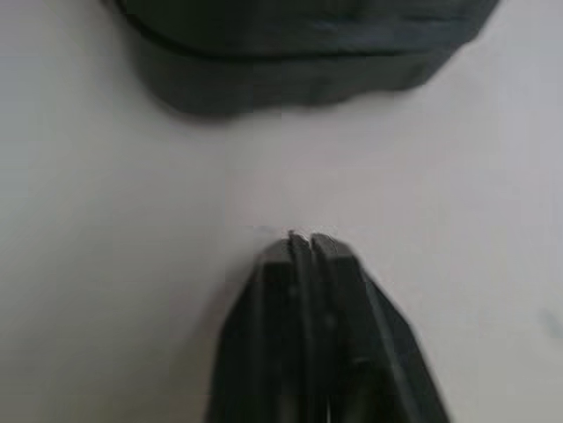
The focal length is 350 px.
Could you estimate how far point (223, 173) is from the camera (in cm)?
10.8

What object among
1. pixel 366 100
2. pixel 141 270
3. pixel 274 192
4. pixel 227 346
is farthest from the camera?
pixel 366 100

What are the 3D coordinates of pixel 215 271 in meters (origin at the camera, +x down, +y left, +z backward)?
(0.016, 0.018, -0.094)

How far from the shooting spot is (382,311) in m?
0.065

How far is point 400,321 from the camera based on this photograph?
0.213 feet

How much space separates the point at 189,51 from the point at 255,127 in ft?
0.115

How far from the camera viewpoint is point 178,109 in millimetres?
113

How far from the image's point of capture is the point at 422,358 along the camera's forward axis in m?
0.061

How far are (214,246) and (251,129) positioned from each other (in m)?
0.043

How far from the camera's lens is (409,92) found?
5.77 inches

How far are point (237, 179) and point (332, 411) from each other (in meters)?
0.070

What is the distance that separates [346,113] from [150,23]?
7.2 cm

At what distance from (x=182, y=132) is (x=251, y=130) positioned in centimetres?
2.2

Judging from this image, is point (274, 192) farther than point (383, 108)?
No

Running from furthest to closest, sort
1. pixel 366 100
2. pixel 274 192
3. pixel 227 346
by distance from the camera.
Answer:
pixel 366 100 > pixel 274 192 > pixel 227 346

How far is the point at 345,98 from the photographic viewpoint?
128 mm

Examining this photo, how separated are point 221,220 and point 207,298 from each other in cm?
2.3

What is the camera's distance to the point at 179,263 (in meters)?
0.092

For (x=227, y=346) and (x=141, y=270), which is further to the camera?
(x=141, y=270)

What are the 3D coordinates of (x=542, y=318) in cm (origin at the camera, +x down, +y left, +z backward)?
(3.7, -8.9, -11.6)

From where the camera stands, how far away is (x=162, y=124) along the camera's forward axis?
10.9 cm

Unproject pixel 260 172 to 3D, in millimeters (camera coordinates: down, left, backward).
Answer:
(-12, 7, -111)
